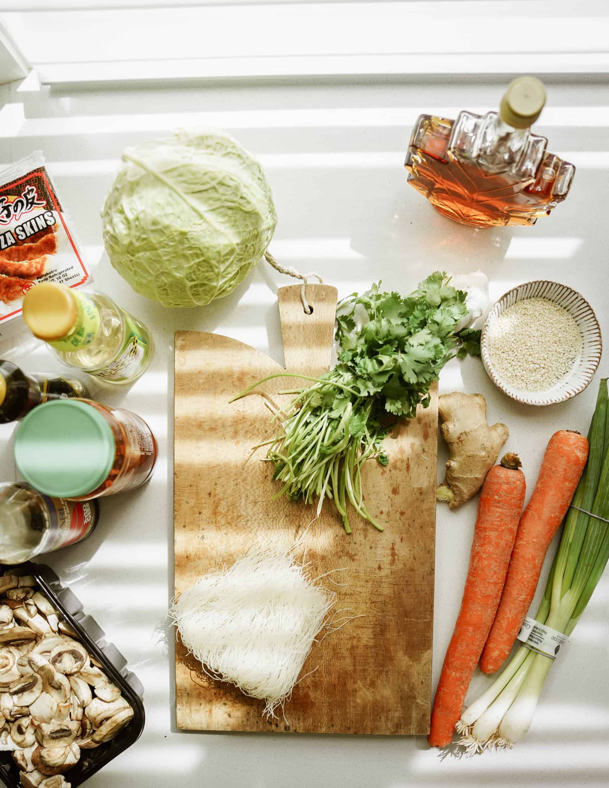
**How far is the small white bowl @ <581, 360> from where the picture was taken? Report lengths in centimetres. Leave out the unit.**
57

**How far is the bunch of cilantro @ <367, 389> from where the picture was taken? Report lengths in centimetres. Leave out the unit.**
52

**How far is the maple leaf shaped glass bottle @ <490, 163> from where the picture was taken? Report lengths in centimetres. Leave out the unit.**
50

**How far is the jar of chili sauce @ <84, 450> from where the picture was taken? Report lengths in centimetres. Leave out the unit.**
47

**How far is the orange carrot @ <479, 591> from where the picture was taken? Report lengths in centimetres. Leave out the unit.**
56

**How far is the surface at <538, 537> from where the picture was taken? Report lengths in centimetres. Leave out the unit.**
57

